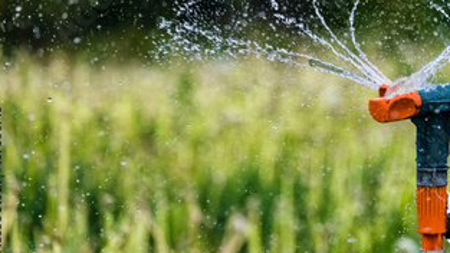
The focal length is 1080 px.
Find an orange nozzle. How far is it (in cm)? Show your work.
Pixel: (432, 216)
Edges: (432, 187), (432, 249)
Size in pixels = 249 - 187 = 62 px
Physical size ≈ 6.2 cm
Depth = focal length × physical size / size in pixels = 1080 × 6.2 / 62 = 108.0 cm
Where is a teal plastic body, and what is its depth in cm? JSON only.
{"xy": [442, 121], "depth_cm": 108.5}
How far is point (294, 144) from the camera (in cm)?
158.2
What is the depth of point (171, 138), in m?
1.617
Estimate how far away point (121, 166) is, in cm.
161.0
